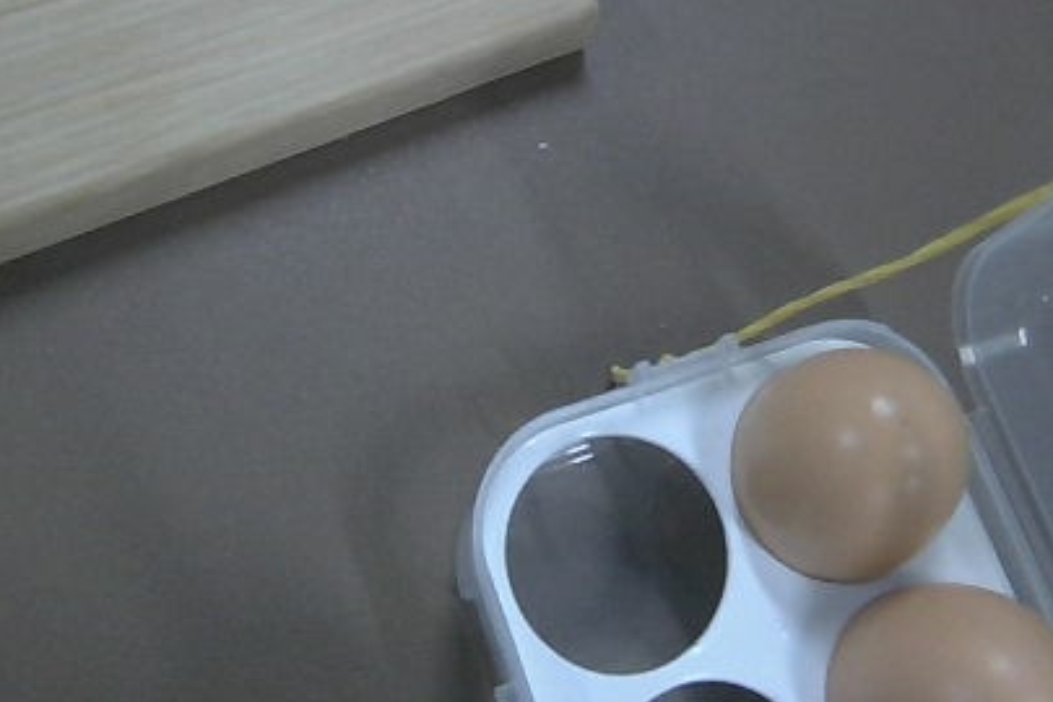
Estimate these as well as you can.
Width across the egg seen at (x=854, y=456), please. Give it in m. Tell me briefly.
0.044 m
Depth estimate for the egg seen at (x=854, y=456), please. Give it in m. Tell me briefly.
Around 0.210 m.
